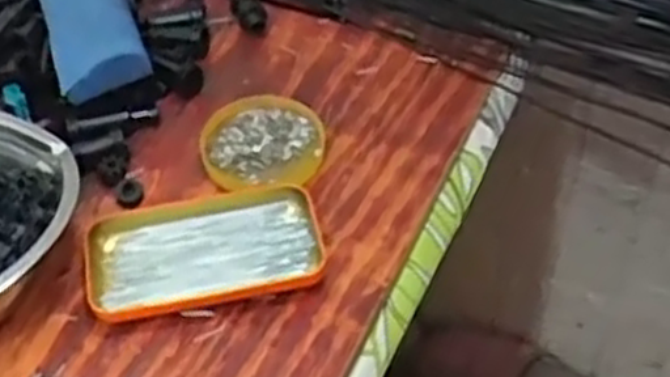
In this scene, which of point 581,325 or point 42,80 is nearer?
point 42,80

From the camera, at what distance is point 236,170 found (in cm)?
67.5

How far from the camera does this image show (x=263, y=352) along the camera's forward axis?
0.580m

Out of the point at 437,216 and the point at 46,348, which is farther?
the point at 437,216

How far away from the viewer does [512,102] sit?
756 mm

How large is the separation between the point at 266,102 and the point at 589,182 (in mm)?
598

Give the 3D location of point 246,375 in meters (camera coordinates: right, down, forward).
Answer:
(-0.051, 0.107, 0.573)

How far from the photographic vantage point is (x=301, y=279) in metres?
0.594

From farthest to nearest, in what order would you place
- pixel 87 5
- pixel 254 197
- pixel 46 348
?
1. pixel 87 5
2. pixel 254 197
3. pixel 46 348

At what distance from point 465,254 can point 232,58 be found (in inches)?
26.76

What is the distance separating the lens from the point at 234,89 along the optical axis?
2.434ft

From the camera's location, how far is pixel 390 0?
2.613 ft

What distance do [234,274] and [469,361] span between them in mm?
930

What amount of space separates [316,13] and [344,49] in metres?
0.059

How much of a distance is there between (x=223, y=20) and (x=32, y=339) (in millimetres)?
314

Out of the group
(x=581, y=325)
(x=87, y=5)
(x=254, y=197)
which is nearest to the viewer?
(x=254, y=197)

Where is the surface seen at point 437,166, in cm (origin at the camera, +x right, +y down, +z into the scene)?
(6.9, -1.5, 68.0)

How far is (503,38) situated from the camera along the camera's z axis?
0.775 meters

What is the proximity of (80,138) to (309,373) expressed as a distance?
23.6 cm

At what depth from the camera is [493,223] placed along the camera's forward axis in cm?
130.6

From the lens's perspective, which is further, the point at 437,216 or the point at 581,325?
the point at 581,325

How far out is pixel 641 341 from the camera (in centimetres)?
137.7

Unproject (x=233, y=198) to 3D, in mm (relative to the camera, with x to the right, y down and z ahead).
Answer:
(-67, 6, 649)
